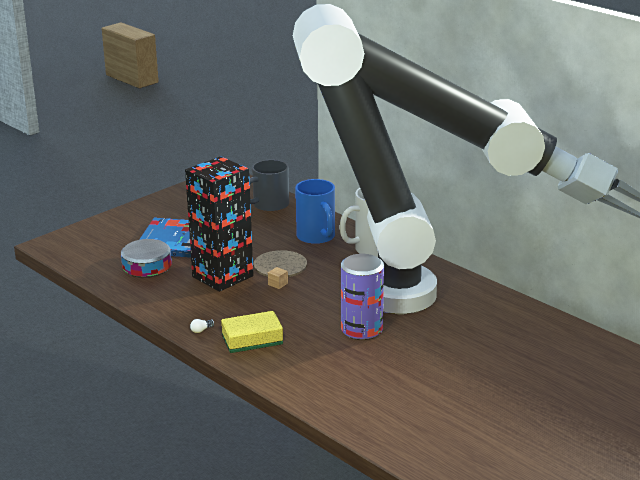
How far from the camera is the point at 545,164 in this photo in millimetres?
1976

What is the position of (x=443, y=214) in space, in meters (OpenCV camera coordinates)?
(0.252, -0.052, 2.498)

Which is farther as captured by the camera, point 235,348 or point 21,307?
point 21,307

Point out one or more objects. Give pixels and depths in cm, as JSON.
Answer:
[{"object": "block", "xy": [277, 278], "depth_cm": 204.9}]

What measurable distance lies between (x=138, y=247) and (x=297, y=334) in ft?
1.19

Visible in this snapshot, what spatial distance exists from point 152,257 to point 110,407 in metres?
1.17

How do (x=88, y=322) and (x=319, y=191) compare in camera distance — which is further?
(x=88, y=322)

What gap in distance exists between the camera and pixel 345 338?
6.289 feet

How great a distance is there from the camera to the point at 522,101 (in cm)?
225.1

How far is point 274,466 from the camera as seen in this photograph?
2.93 meters

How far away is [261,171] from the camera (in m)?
2.35

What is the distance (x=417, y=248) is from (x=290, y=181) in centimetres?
246.6

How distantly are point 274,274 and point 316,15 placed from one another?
46.8 centimetres

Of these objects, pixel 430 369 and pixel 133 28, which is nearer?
pixel 430 369

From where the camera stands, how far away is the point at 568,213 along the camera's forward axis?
2.26 metres

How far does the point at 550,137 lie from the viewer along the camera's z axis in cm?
198.5

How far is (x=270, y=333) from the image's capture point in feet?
6.19

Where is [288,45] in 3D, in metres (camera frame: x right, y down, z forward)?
(-0.147, -0.908, 5.723)
